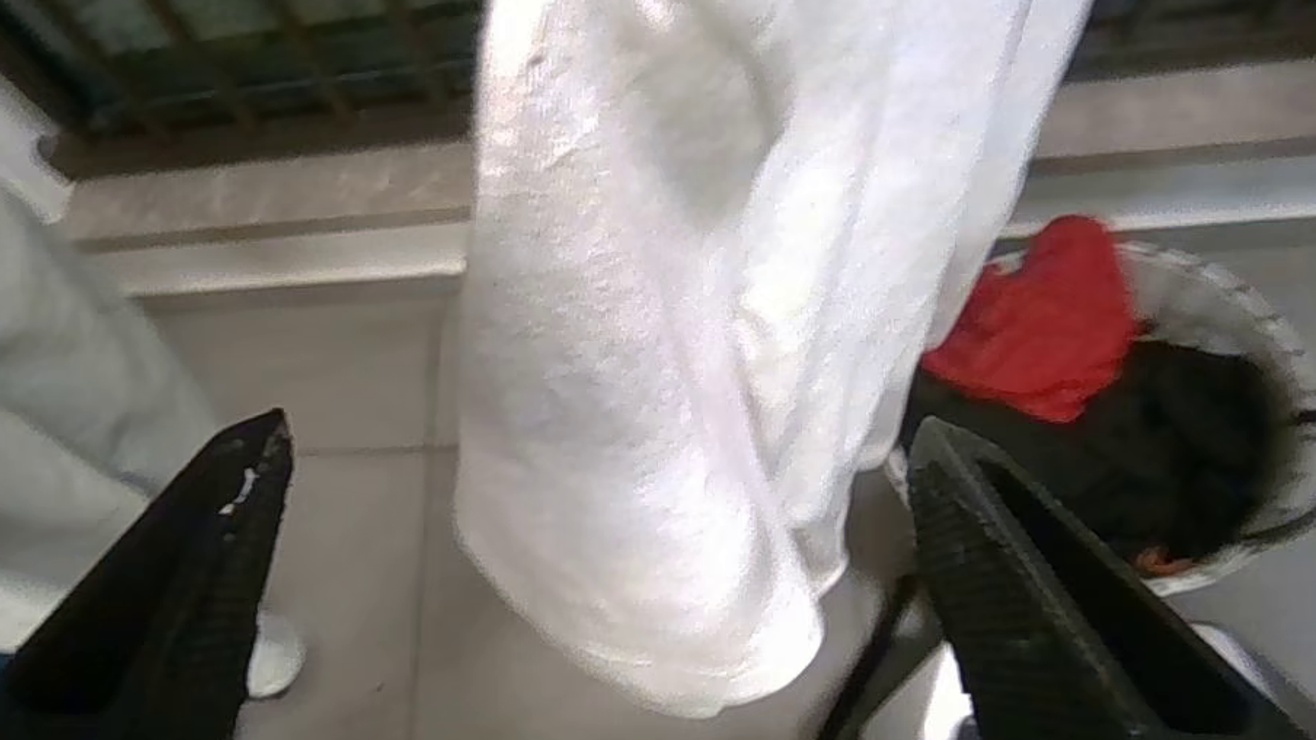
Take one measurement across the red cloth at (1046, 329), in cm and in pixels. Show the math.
Actual size ≈ 18.4 cm
Endpoints: (997, 401), (1112, 233)
Size in the image = √((1112 - 997)² + (401 - 233)²) = 204 px
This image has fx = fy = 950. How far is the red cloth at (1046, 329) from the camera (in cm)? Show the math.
Depth = focal length · actual size / size in the image = 950 · 18.4 / 204 = 85.7 cm
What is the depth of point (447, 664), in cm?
126.7
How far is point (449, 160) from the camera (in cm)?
118.0
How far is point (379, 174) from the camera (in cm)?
121.7
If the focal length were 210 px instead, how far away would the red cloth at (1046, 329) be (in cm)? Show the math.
Depth = focal length · actual size / size in the image = 210 · 18.4 / 204 = 18.9 cm
